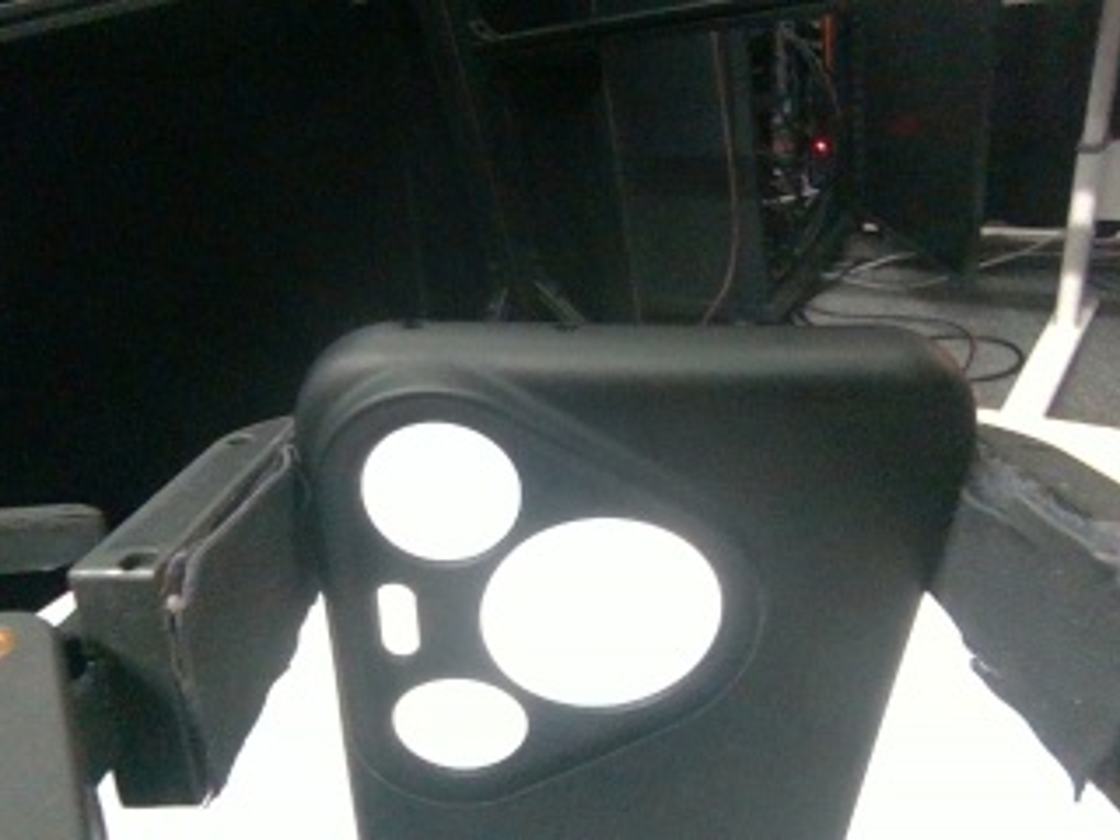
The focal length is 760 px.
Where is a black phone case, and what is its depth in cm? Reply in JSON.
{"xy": [628, 593], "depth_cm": 8.8}
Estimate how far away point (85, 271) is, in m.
1.000
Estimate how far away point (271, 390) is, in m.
1.279
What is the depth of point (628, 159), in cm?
150.1
